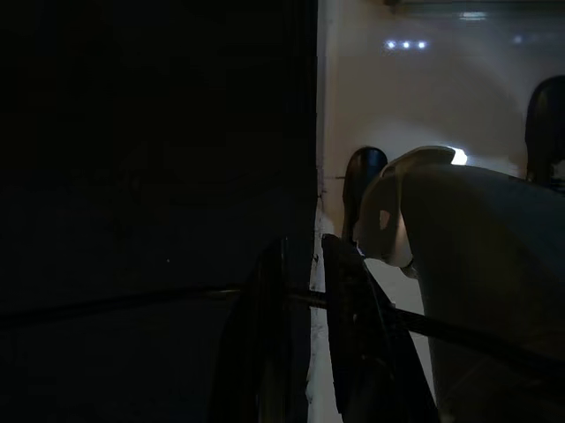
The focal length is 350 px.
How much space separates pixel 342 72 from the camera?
545 millimetres

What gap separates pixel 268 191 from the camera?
57.2cm

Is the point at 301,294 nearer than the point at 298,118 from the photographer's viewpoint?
Yes

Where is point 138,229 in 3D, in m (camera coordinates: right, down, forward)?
(-0.233, 0.028, 0.569)

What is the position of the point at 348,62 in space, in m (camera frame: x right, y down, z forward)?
(0.101, -0.232, 0.542)

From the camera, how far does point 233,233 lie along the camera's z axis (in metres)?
0.576

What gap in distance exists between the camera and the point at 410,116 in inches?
22.36

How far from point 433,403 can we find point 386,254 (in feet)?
0.634

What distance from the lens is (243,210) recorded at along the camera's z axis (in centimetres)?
57.2

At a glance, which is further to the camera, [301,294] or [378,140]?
[378,140]

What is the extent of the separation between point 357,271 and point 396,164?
0.186m

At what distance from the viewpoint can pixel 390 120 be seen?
567 mm

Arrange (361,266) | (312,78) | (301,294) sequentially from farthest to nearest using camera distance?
(312,78) > (301,294) > (361,266)

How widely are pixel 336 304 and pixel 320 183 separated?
515 millimetres

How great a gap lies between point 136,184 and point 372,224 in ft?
1.336

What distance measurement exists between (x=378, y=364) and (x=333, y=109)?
1.743 ft

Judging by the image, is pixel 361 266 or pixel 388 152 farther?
pixel 388 152

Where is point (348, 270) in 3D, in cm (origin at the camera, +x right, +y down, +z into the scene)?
(1.5, 1.4, 8.3)

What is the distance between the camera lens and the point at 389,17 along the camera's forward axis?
0.529m

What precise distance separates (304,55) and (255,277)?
0.517m

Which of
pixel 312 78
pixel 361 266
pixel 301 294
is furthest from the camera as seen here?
pixel 312 78

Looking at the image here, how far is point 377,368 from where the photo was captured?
0.064 meters

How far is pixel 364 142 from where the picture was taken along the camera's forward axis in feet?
1.875
